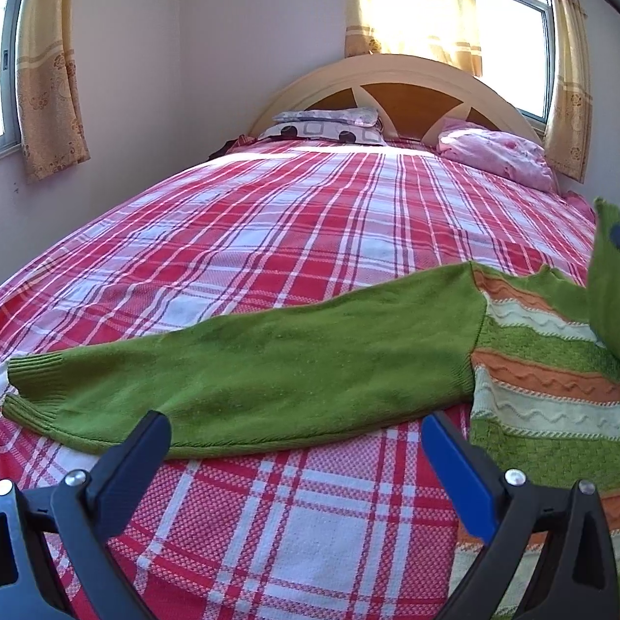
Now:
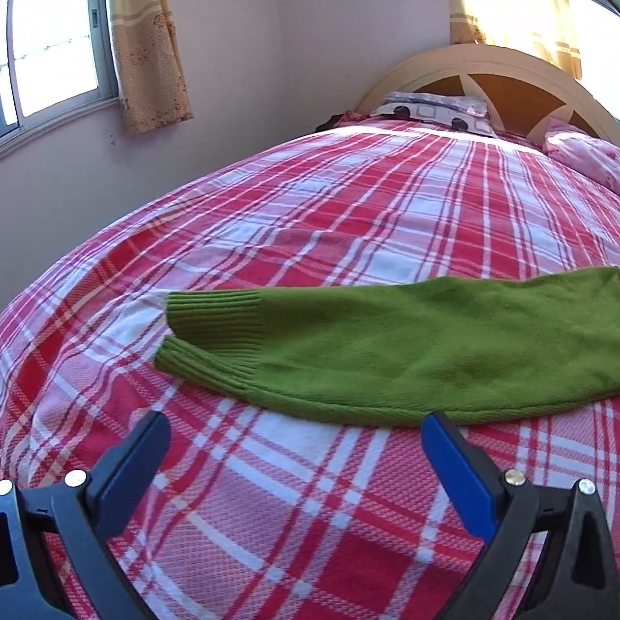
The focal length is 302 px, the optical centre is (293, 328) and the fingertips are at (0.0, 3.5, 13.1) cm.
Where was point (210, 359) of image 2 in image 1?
[32, 408]
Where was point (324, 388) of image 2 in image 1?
[92, 428]
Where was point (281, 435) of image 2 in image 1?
[68, 464]
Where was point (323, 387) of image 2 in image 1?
[92, 427]
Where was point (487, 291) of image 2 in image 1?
[261, 323]
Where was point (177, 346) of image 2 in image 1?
[13, 400]
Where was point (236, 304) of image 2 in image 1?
[47, 365]
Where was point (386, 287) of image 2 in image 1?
[162, 335]
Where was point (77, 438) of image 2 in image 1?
out of view
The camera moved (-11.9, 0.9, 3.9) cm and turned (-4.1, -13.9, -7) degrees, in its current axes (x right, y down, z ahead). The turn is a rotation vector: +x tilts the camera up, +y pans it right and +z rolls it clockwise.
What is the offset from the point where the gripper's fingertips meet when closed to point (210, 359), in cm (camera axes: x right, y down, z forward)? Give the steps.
Match in image 1: (32, 408)
Lens distortion: too large to triangulate
Depth ~ 18.0 cm
Right of the camera ~ -5.1 cm
Down from the camera ~ 1.9 cm
Offset = (right, down, depth) - fingertips = (-5.1, 1.9, 18.0) - (0.0, 3.5, 13.1) = (-5.1, -1.6, 4.9) cm
Between the fingers? no
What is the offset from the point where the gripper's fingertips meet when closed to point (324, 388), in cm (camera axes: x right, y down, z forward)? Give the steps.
Match in image 1: (92, 428)
Lens distortion: too large to triangulate
Depth ~ 16.2 cm
Right of the camera = (x - centre x) * depth / focal length = (324 - 293) * 16.2 / 302 = 1.7 cm
Down from the camera = (y - centre y) * depth / focal length = (388 - 328) * 16.2 / 302 = 3.2 cm
Offset = (right, down, depth) - fingertips = (1.7, 3.2, 16.2) - (0.0, 3.5, 13.1) = (1.7, -0.3, 3.1) cm
Between the fingers? no
